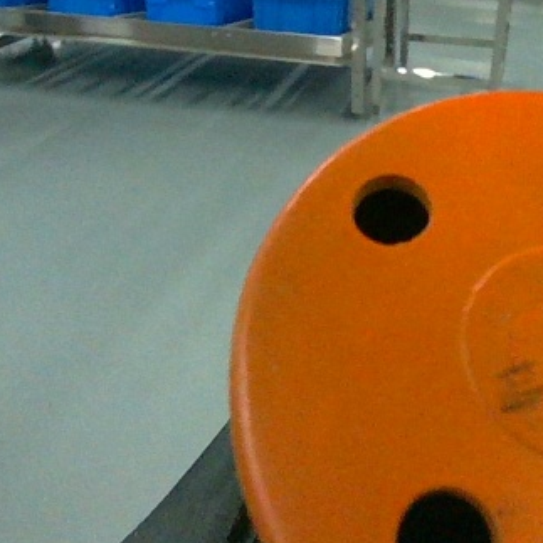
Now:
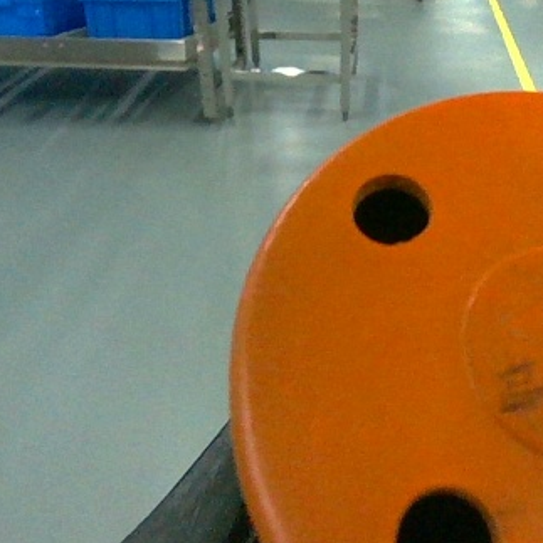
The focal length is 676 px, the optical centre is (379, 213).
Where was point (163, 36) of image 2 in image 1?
[322, 32]
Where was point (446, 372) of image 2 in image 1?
moved
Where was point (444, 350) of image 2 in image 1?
moved
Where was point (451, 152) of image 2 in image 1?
moved
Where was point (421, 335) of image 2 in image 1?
moved
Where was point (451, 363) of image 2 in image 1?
moved
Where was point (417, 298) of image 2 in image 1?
moved
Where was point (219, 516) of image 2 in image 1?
on the gripper
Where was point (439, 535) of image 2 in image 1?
on the gripper
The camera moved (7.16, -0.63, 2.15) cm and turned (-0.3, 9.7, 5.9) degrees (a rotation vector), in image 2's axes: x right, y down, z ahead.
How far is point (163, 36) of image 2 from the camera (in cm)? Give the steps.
In image 1: (322, 32)
Lens distortion: small
Corrected for the turn = (322, 32) rotated by (0.3, -9.7, -5.9) degrees = (185, 35)
Parallax in x = 185 - 163 = 22 px
Pixels from centre = 185 - 379 = -194 px
Depth = (focal length * move right - pixels from centre * move ahead) / parallax = (676 * 7.16 - (-194) * 2.15) / 22 = (4840.16 - (-417.1)) / 22 = 5257.26 / 22 = 239.0 cm
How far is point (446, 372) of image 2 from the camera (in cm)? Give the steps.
In image 1: it moved, so can't triangulate
Depth ≈ 7.3 cm
